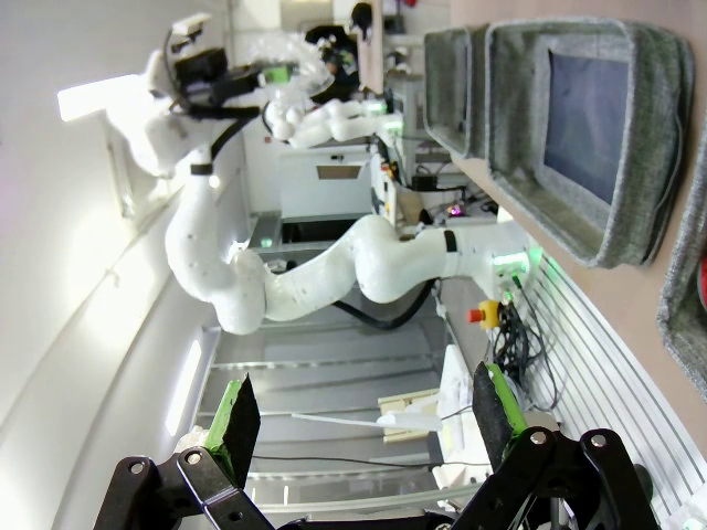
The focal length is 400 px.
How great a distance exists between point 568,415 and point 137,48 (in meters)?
3.32

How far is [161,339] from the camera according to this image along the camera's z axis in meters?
2.67

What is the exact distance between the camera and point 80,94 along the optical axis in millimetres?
1765

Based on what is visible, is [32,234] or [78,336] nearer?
[32,234]

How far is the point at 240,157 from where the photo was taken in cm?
540.1

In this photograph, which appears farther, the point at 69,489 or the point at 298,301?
the point at 69,489

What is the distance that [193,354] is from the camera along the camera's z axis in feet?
10.19

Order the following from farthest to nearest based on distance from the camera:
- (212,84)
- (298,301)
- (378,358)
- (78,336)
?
(378,358) > (78,336) > (298,301) > (212,84)

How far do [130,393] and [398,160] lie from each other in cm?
214.3

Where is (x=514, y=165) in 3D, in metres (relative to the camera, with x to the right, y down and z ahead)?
(0.234, -0.157, 0.529)

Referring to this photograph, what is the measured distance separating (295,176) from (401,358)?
2244 mm

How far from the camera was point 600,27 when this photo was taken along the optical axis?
0.821 feet

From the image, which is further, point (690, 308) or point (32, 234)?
point (32, 234)

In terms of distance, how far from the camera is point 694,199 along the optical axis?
184mm

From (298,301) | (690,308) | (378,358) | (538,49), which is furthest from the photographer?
(378,358)

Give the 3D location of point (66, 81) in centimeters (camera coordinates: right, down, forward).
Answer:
(-153.6, -105.5, 163.0)

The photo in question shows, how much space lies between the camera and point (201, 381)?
3161 millimetres

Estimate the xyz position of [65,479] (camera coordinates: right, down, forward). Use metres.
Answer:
(-1.325, 0.955, 1.377)

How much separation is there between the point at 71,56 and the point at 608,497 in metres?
2.59

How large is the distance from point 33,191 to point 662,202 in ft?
6.92

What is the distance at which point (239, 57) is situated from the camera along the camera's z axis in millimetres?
5146

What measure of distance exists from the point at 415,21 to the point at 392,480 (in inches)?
193.57

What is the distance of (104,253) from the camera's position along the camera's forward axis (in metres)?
2.00
